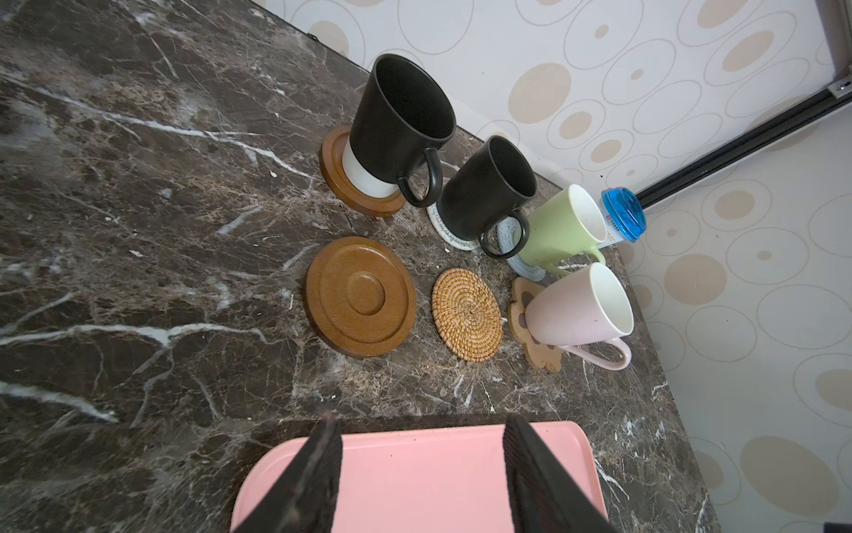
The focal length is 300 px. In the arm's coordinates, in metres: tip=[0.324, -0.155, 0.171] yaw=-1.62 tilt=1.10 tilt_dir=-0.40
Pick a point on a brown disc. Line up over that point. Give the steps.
Brown disc: pixel (359, 285)
Going straight down, the gripper lands at: (289, 449)
Error right in the image: about 0.035 m
Error up in the image: about 0.126 m
Image right, in the arm's axes = (cos(yaw), sin(yaw)) = (cos(-1.62), sin(-1.62)) = (-0.049, -0.999)
Image up, in the arm's axes = (-sin(yaw), cos(yaw)) = (0.999, -0.049)
Move = error right * image right + error up * image up = 0.035 * (-0.049, -0.999) + 0.126 * (0.999, -0.049) = (0.124, -0.041) m
Target = tip + move = (0.324, -0.155) + (0.124, -0.041) = (0.448, -0.196) m
Distance to move = sqrt(0.124^2 + (-0.041)^2) = 0.131 m
Already lined up (within 0.02 m)? 0.131 >= 0.02, so no
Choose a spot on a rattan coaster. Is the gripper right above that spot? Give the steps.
Rattan coaster: pixel (466, 312)
Going straight down, the gripper lands at: (289, 449)
Error right in the image: about 0.168 m
Error up in the image: about 0.130 m
Image right, in the arm's axes = (cos(yaw), sin(yaw)) = (cos(-1.62), sin(-1.62)) = (-0.049, -0.999)
Image up, in the arm's axes = (-sin(yaw), cos(yaw)) = (0.999, -0.049)
Move = error right * image right + error up * image up = 0.168 * (-0.049, -0.999) + 0.130 * (0.999, -0.049) = (0.122, -0.174) m
Target = tip + move = (0.324, -0.155) + (0.122, -0.174) = (0.446, -0.329) m
Distance to move = sqrt(0.122^2 + (-0.174)^2) = 0.213 m
Lined up (within 0.02 m)? 0.213 >= 0.02, so no
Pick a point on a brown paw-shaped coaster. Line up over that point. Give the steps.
Brown paw-shaped coaster: pixel (542, 356)
Going straight down, the gripper lands at: (289, 449)
Error right in the image: about 0.297 m
Error up in the image: about 0.100 m
Image right, in the arm's axes = (cos(yaw), sin(yaw)) = (cos(-1.62), sin(-1.62)) = (-0.049, -0.999)
Image up, in the arm's axes = (-sin(yaw), cos(yaw)) = (0.999, -0.049)
Move = error right * image right + error up * image up = 0.297 * (-0.049, -0.999) + 0.100 * (0.999, -0.049) = (0.085, -0.302) m
Target = tip + move = (0.324, -0.155) + (0.085, -0.302) = (0.409, -0.457) m
Distance to move = sqrt(0.085^2 + (-0.302)^2) = 0.314 m
Already lined up (within 0.02 m)? 0.314 >= 0.02, so no
